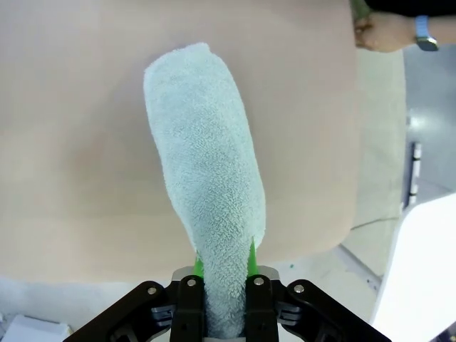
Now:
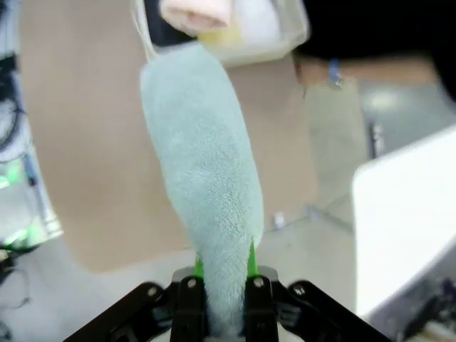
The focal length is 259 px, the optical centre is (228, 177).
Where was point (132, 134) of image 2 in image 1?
[49, 77]
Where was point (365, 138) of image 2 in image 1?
[404, 159]
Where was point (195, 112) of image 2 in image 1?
moved
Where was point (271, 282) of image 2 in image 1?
on the gripper
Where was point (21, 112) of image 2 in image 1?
out of view
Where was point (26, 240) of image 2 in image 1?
out of view
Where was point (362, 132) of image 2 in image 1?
[402, 150]
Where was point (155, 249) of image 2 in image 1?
[69, 266]
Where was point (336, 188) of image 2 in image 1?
[361, 208]
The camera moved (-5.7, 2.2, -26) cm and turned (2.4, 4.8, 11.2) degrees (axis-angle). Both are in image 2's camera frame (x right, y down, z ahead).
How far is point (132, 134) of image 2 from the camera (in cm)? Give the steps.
Same point in image 1: (49, 77)
Lens distortion: too large to triangulate
Depth ≈ 48.0 cm
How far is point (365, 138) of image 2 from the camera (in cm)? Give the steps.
Same point in image 1: (404, 159)
Lens distortion: too large to triangulate
Depth ≈ 177.8 cm
